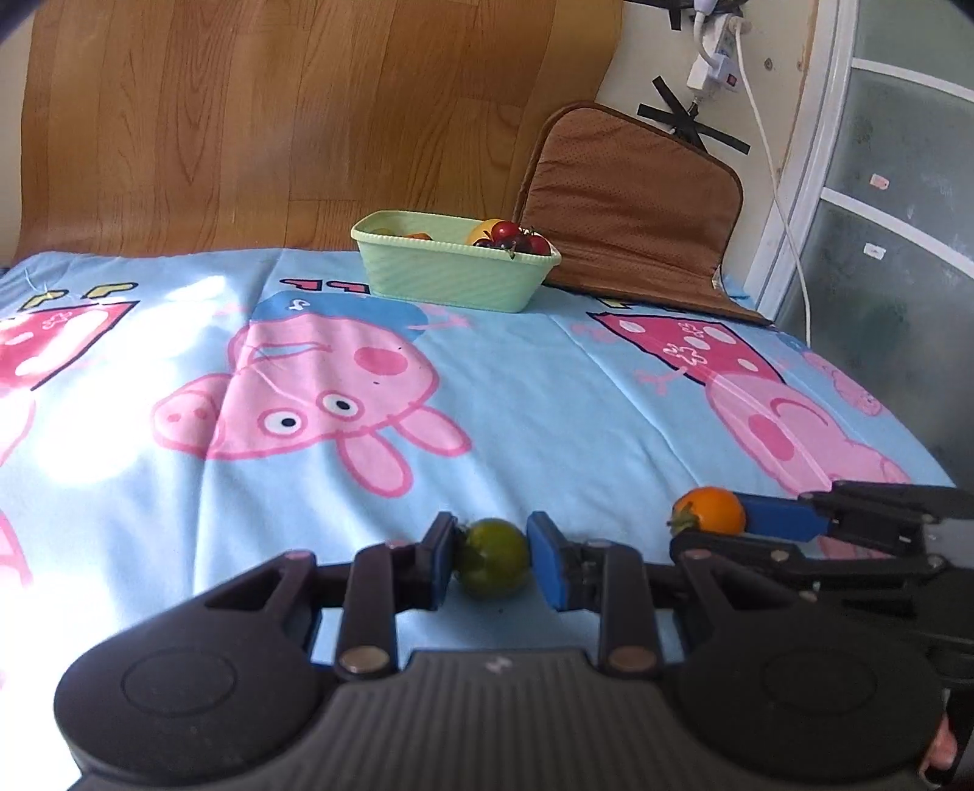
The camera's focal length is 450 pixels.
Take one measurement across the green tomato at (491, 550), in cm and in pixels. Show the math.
True size ≈ 2.7 cm
Edge pixels: (490, 518), (493, 598)
Size in the image = √((493 - 490)² + (598 - 518)²) = 80 px
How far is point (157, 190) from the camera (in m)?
0.368
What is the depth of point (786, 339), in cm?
54.8
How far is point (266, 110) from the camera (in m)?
0.364
